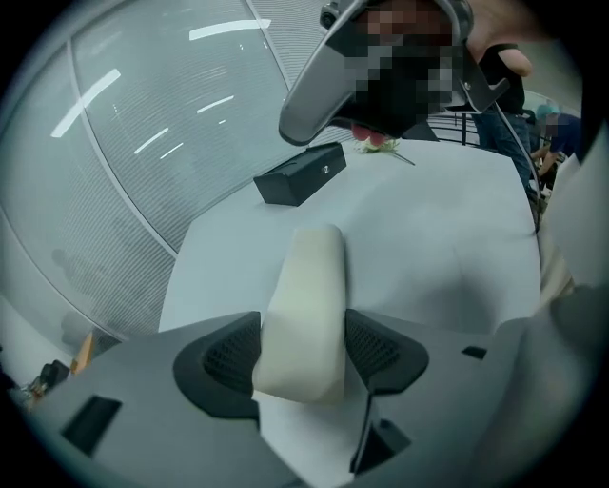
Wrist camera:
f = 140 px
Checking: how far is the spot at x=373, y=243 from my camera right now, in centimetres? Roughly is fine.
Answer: 18 centimetres
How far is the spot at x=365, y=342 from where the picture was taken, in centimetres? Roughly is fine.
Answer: 7 centimetres
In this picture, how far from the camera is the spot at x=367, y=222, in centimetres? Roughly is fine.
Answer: 21 centimetres
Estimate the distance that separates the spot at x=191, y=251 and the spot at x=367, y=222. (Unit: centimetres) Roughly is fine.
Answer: 47 centimetres
